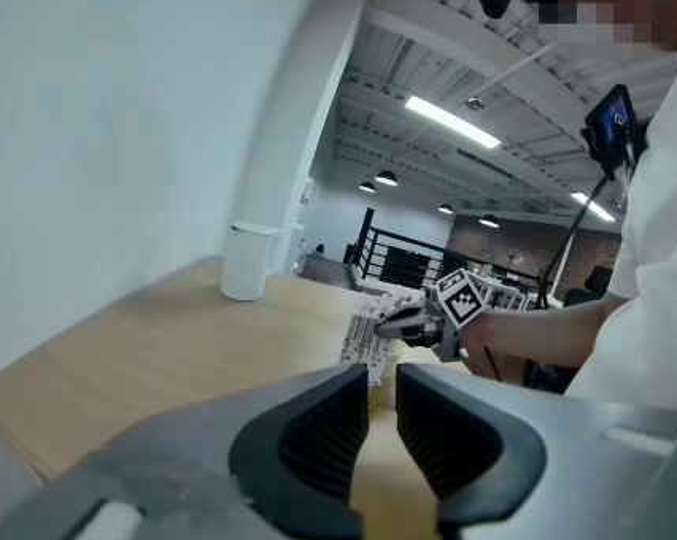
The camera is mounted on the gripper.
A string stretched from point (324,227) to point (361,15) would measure 3.668 m.
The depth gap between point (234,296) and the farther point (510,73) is 0.487 m.
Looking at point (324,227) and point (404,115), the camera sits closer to point (404,115).
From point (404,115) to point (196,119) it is 3.484 m.
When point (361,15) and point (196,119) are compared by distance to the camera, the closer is point (196,119).
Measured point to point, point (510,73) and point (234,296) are 2.401 m apart.
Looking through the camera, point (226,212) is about 1.125 m away.
